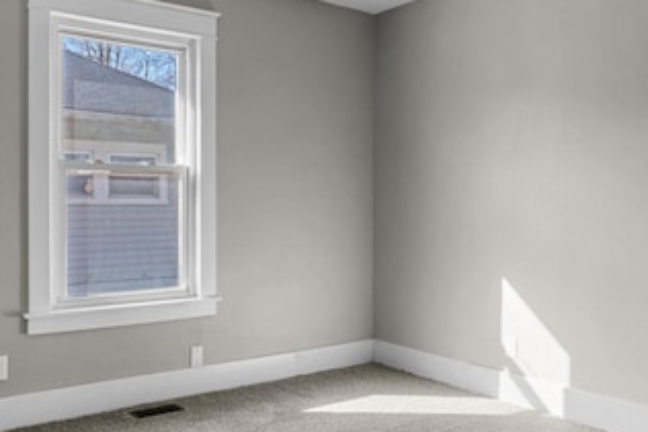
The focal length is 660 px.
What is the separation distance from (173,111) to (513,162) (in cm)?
213

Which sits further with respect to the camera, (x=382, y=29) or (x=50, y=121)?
(x=382, y=29)

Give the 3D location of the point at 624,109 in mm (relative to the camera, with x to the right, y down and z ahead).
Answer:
(1566, -560, 3633)

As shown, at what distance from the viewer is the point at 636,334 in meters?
3.57

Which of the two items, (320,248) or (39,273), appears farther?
(320,248)

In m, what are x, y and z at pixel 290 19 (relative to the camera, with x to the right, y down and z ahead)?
(-0.25, -1.36, 4.56)

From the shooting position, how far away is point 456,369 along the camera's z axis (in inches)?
175

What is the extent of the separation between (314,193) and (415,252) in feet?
2.71

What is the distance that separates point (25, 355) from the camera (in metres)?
3.37

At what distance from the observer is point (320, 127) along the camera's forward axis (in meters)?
4.73

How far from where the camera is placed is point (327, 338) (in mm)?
4787

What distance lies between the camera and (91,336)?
11.9 feet

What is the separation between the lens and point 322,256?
15.6 ft

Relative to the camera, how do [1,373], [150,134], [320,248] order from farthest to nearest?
1. [320,248]
2. [150,134]
3. [1,373]

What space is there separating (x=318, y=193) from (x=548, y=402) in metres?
1.99

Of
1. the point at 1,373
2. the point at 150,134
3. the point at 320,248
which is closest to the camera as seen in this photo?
the point at 1,373

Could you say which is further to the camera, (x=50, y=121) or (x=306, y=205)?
(x=306, y=205)

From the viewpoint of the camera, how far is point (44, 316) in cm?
341

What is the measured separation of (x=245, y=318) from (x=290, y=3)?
219cm

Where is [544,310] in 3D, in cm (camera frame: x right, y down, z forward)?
(127, 55, 398)

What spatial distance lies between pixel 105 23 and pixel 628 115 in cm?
290

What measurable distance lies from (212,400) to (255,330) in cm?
60

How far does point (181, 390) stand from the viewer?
3.98 meters
